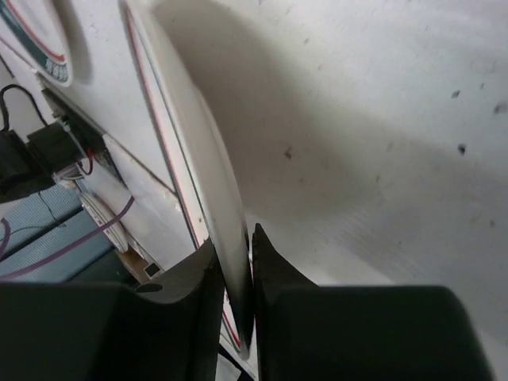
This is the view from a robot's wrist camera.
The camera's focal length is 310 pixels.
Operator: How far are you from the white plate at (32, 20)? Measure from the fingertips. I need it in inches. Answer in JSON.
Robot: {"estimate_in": 12.7}
